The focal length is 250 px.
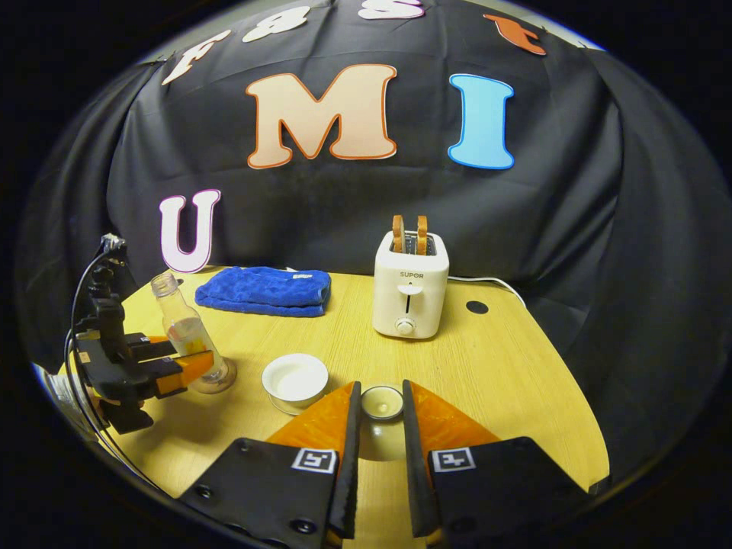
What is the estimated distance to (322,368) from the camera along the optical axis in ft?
0.987

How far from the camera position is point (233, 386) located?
1.016 feet

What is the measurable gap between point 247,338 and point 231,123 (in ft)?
2.122

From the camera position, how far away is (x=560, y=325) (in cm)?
57.2

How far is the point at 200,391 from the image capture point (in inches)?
11.14

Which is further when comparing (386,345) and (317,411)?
(386,345)

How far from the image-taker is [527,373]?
31.8 centimetres

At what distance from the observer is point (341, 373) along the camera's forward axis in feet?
1.175

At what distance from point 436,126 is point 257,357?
680 millimetres

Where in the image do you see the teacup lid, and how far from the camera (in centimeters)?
(382, 401), 12.5 centimeters

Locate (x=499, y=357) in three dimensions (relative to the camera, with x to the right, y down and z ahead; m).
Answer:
(0.238, 0.168, 0.367)

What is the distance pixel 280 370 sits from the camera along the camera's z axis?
0.302m

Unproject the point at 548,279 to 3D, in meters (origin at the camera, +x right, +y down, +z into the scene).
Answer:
(0.525, 0.012, 0.563)

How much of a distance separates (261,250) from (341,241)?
0.262 m

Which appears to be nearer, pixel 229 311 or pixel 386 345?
pixel 386 345

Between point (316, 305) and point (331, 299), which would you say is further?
point (331, 299)

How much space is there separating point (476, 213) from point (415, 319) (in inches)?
13.76

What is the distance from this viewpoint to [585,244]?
47.8 centimetres

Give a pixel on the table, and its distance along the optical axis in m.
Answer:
[504, 358], 0.361 m
